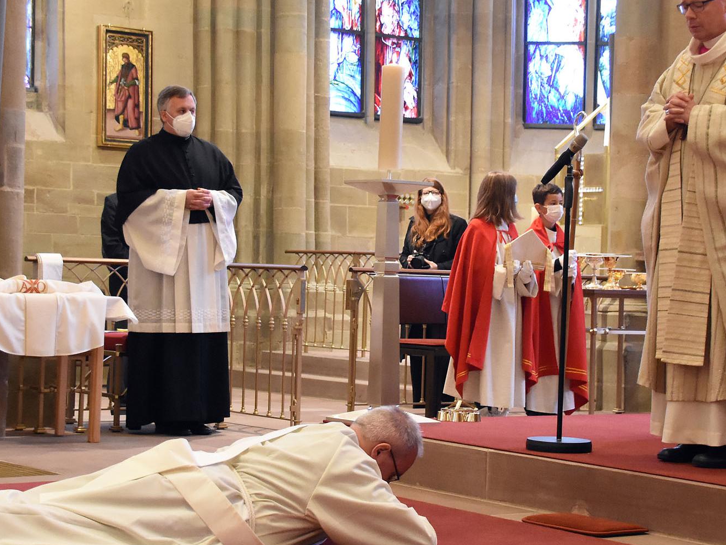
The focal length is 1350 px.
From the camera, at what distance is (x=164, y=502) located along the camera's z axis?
395cm

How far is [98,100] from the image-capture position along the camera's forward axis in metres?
14.4

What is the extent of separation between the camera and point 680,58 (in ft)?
18.1

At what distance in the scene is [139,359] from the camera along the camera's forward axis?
812 centimetres

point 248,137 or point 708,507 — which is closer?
point 708,507

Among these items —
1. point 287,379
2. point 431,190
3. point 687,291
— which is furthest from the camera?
point 287,379

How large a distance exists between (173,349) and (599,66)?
34.3ft

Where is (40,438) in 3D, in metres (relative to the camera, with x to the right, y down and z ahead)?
(-1.88, 0.97, 7.94)

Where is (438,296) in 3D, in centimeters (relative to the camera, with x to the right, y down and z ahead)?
(52, 17, 931)

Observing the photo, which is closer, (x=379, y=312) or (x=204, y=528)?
(x=204, y=528)

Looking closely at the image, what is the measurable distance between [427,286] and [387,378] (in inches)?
94.6

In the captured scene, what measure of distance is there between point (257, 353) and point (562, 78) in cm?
908

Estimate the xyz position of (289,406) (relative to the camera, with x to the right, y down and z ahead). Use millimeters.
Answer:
(-573, 1045, 10543)

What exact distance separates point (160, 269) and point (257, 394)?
250 cm

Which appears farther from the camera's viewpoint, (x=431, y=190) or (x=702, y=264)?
(x=431, y=190)

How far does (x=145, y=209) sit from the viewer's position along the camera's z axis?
807cm

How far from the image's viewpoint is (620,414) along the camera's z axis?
7213mm

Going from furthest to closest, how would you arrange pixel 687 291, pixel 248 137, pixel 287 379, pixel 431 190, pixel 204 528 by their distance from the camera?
pixel 248 137
pixel 287 379
pixel 431 190
pixel 687 291
pixel 204 528

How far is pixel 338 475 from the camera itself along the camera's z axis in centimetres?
402

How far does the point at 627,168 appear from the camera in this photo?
9.46 metres

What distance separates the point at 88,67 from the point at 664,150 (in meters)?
10.1

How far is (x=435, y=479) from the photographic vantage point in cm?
594

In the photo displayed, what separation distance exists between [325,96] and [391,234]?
8.72m
